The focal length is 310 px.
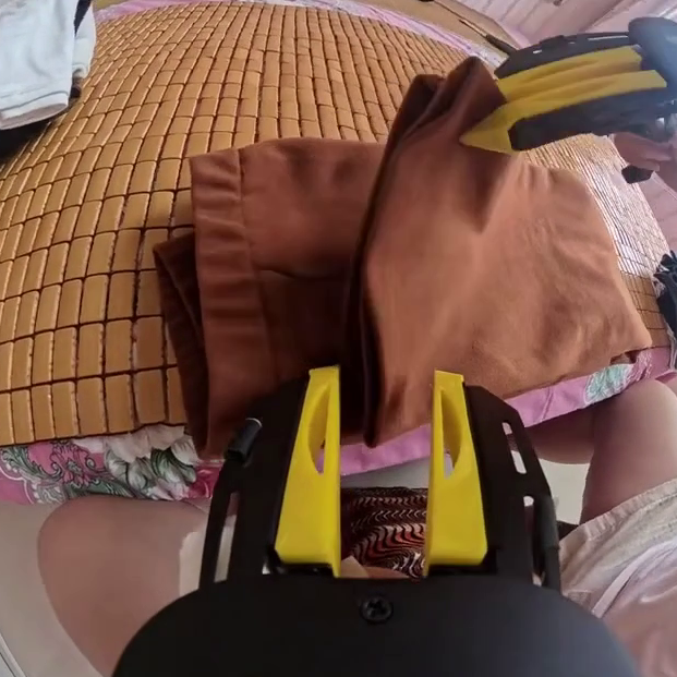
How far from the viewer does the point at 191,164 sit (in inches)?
6.83

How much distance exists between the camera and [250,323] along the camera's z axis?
0.513 ft

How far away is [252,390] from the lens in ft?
0.478

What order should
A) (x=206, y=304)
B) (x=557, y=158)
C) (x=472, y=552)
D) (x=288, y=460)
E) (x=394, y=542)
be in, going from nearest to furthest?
1. (x=472, y=552)
2. (x=288, y=460)
3. (x=206, y=304)
4. (x=394, y=542)
5. (x=557, y=158)

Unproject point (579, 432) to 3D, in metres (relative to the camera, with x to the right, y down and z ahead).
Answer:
(0.406, 0.154, 0.399)

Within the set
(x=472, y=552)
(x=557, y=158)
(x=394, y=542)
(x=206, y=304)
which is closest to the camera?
(x=472, y=552)

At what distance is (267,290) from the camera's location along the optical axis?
0.550 feet

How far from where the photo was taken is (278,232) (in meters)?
0.184

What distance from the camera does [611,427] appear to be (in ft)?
1.039

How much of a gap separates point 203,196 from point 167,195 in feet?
0.279

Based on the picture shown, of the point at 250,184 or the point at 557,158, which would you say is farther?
the point at 557,158

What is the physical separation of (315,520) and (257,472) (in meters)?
0.022

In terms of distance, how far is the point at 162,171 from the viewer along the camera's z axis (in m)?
0.225

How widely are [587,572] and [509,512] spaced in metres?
0.264

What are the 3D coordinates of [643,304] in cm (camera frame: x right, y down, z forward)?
(55.7, -8.1, 38.4)

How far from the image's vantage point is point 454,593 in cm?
4.1

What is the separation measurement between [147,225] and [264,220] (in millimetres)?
108

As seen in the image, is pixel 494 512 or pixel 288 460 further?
pixel 288 460

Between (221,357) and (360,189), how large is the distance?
148 millimetres

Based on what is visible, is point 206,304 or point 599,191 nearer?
point 206,304

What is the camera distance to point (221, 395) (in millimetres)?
141

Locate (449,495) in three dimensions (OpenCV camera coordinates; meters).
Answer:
(0.027, 0.039, 0.066)

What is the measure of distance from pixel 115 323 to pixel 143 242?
0.064 m
